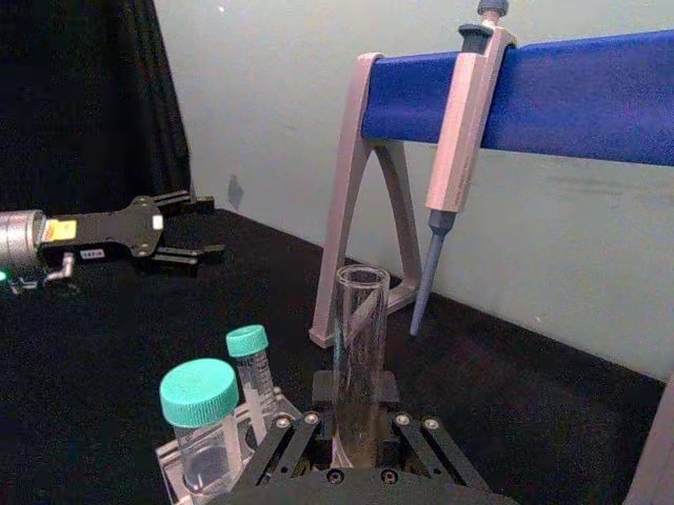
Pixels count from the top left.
- Checking: how far is pixel <582, 76> from my camera right now (centimeters)? Tell me briefly.
- The camera sees pixel <582, 76> at a depth of 23.8 centimeters.
- In terms of distance from the camera, does pixel <304, 266> exceed pixel <512, 245>? Answer yes or no.
- yes
- Tell me the distance from the viewpoint to pixel <653, 225>. Report lengths in centimeters. Tell me briefly.
- The depth at pixel <653, 225> is 33.0 centimeters.
- quick check: pixel <125, 408> or pixel <123, 47> closer to cam? Use a full sentence.
- In this photo, of pixel <125, 408> and pixel <123, 47>, the one closer to the camera is pixel <125, 408>.
- Distance of pixel <512, 245> relative to pixel <304, 266> (centimeters)? Use a full sentence.
- A string stretched from pixel <304, 266> to pixel <512, 245> would measure 28.8 centimeters.
- If I'm looking through this camera, how far away is pixel <231, 163> (centimeters)? Tell me briefly.
- Along the camera's viewing axis, pixel <231, 163> is 83.1 centimeters out.
